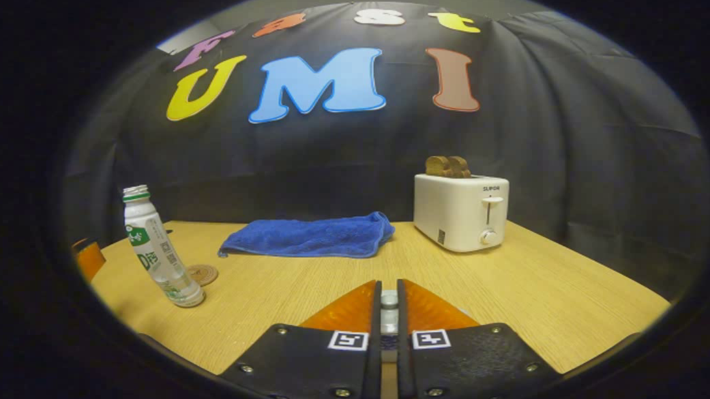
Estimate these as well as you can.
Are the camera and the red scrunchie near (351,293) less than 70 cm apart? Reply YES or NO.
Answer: I can't tell, because I don't see any red scrunchie.
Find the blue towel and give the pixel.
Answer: (309,235)
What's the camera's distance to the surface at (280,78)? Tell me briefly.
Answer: The camera depth at the surface at (280,78) is 43.8 cm.
